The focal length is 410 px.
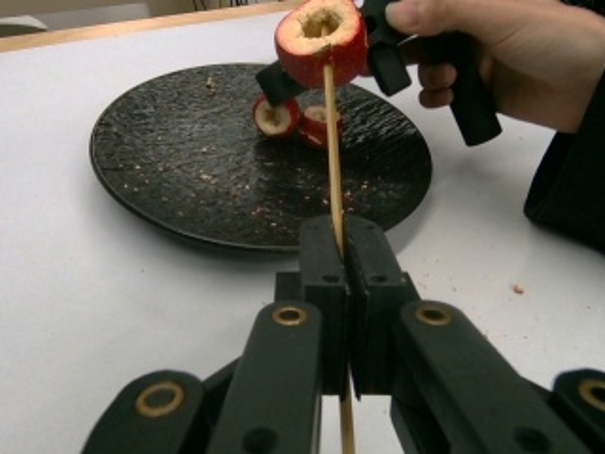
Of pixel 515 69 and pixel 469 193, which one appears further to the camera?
pixel 469 193

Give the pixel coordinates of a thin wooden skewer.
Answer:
(333, 154)

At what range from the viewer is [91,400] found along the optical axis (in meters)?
0.150

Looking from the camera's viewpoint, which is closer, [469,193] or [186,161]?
[186,161]

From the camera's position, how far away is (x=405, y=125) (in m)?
0.286

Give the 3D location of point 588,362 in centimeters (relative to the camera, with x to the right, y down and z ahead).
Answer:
(13.0, 6.2, 18.8)

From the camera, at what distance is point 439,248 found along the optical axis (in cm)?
23.3

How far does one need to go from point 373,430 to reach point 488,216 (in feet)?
0.529

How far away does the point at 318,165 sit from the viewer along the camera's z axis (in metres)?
0.262

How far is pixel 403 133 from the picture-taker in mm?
281

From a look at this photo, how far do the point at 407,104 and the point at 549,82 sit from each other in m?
0.146

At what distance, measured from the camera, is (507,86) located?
0.821 feet

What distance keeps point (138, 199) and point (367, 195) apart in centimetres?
12.3

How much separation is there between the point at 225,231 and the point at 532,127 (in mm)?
301

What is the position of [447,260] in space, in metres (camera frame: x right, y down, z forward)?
(0.079, 0.018, 0.227)

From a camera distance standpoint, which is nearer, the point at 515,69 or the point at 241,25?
the point at 515,69

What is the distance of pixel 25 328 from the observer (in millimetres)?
167

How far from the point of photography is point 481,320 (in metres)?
0.198
